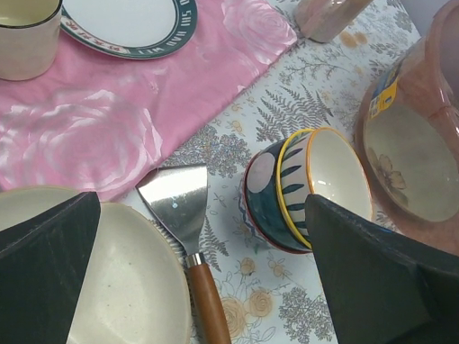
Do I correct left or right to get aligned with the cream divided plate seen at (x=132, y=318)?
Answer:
left
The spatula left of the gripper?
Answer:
yes
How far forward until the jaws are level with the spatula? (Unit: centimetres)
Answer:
13.3
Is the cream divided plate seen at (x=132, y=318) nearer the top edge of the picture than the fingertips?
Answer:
no
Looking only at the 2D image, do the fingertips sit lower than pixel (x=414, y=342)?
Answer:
no
